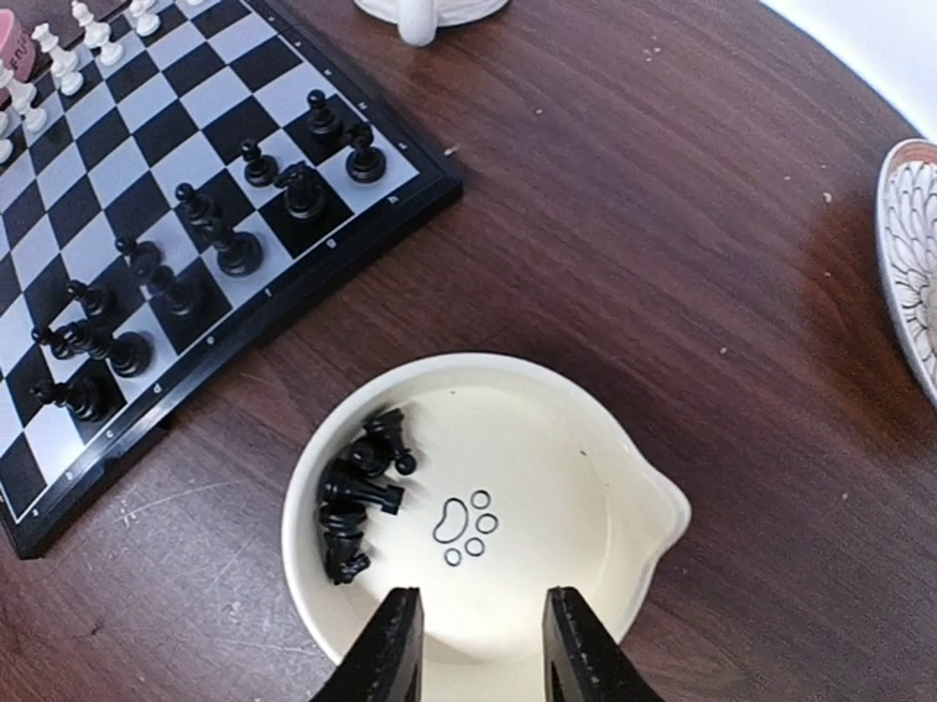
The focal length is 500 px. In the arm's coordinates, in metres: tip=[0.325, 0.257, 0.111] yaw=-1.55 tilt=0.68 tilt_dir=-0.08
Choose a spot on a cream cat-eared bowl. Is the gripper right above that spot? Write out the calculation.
Cream cat-eared bowl: pixel (532, 496)
Where the gripper would land: (466, 552)
Offset right in the picture ≈ 0.024 m
Offset up in the picture ≈ 0.020 m
Picture right, in the arm's axes = (cos(yaw), sin(yaw)) = (cos(-1.55), sin(-1.55)) = (0.021, -1.000)
Picture up, in the arm's axes = (-sin(yaw), cos(yaw)) = (1.000, 0.021)
Move = offset right × picture right + offset up × picture up = 0.024 × (0.021, -1.000) + 0.020 × (1.000, 0.021) = (0.021, -0.024) m
New position = tip + move = (0.325, 0.257) + (0.021, -0.024) = (0.346, 0.233) m
Distance to move = √(0.021² + (-0.024)²) = 0.032 m
Lined up (within 0.02 m)? 0.032 ≥ 0.02, so no
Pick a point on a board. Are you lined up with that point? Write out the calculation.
Board: pixel (226, 73)
Where the gripper would land: (466, 552)
Offset right in the picture ≈ -0.125 m
Offset up in the picture ≈ 0.225 m
Picture right, in the arm's axes = (cos(yaw), sin(yaw)) = (cos(-1.55), sin(-1.55)) = (0.021, -1.000)
Picture up, in the arm's axes = (-sin(yaw), cos(yaw)) = (1.000, 0.021)
Move = offset right × picture right + offset up × picture up = -0.125 × (0.021, -1.000) + 0.225 × (1.000, 0.021) = (0.222, 0.130) m
New position = tip + move = (0.325, 0.257) + (0.222, 0.130) = (0.547, 0.387) m
Distance to move = √(0.222² + 0.130²) = 0.257 m
Lined up (within 0.02 m)? 0.257 ≥ 0.02, so no
